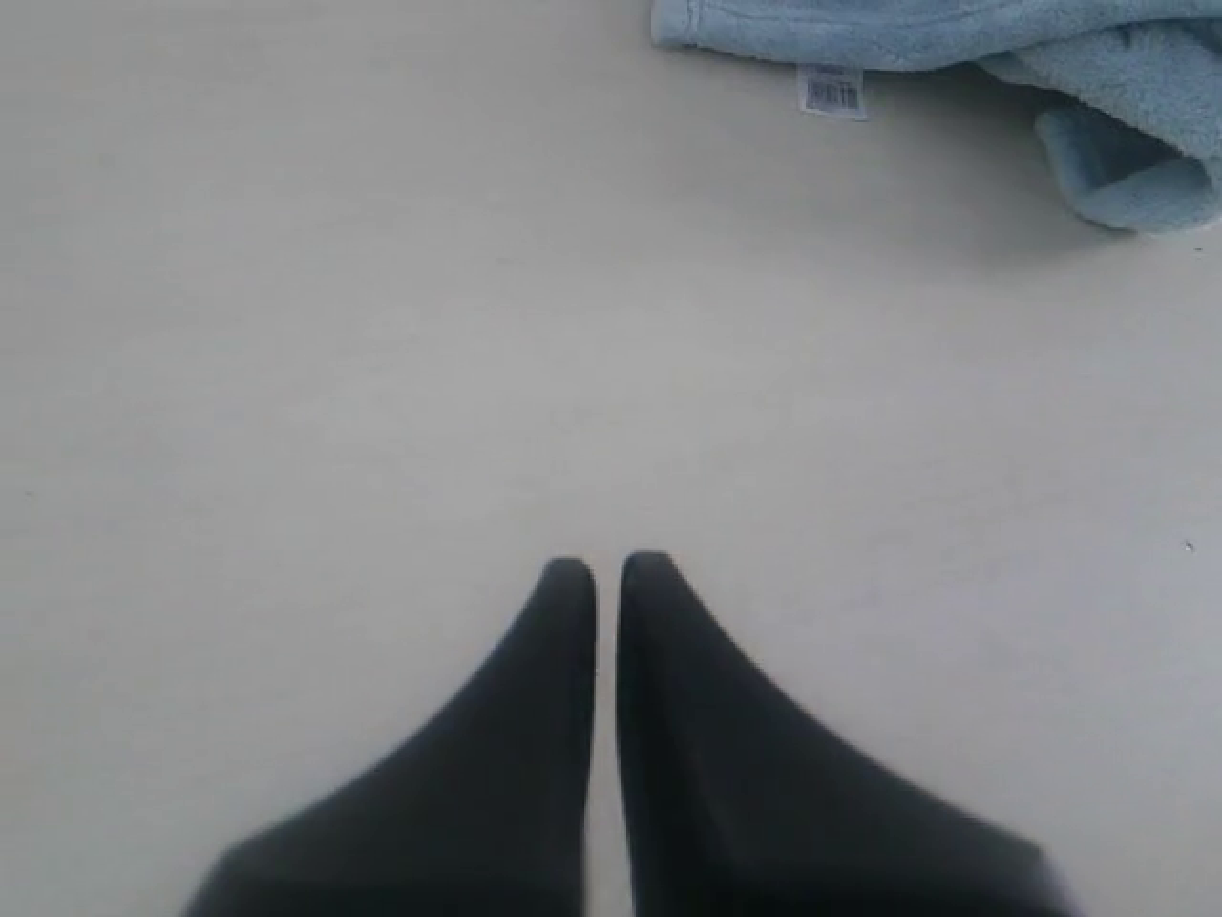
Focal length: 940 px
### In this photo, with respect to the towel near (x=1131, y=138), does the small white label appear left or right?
Left

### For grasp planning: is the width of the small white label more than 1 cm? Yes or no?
Yes

